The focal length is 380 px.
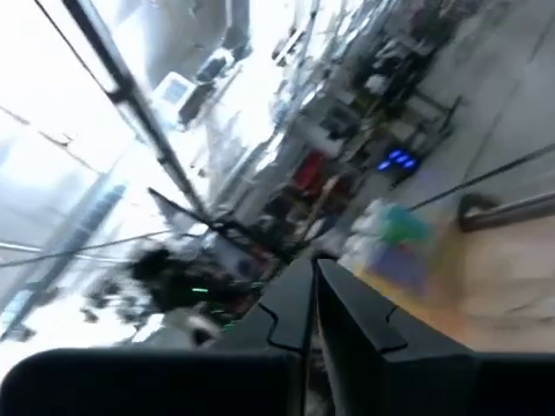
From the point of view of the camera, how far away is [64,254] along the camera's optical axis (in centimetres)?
354.3

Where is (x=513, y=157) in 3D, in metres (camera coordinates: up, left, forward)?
(0.373, -1.755, 2.756)

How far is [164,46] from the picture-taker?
323.7cm

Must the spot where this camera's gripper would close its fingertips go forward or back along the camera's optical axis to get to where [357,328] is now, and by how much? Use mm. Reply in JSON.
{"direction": "back", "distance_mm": 41}

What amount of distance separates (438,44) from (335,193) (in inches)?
106.97

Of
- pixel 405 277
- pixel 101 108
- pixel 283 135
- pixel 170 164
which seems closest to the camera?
pixel 405 277

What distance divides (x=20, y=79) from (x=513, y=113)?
3.810 meters

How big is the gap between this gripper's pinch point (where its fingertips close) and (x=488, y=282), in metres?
0.501

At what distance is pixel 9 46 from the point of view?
2.259 m

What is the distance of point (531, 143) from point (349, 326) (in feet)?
10.380

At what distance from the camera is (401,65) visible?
5338mm

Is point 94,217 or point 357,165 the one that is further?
point 357,165

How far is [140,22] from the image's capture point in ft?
9.592

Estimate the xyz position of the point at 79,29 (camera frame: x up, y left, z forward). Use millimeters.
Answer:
(1132, 1256, 2379)

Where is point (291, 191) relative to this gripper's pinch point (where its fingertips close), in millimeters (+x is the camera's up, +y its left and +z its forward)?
(268, -207, 5519)

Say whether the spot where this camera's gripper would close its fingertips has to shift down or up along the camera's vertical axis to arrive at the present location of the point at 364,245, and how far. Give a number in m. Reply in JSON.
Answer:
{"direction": "down", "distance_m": 0.039}

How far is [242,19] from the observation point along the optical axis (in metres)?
3.742

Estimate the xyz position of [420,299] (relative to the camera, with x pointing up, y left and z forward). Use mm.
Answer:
(-133, -206, 538)

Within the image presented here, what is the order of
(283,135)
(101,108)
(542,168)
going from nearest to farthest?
(542,168), (101,108), (283,135)

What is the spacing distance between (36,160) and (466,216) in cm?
311.5

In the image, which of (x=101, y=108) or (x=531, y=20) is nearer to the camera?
(x=101, y=108)

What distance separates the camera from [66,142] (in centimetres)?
295.9

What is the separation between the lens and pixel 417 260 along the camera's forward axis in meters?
0.571

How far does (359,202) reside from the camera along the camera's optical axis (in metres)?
5.353

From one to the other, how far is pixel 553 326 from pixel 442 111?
507.8 centimetres

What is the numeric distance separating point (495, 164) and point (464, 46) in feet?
11.409

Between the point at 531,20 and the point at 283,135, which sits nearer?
the point at 531,20
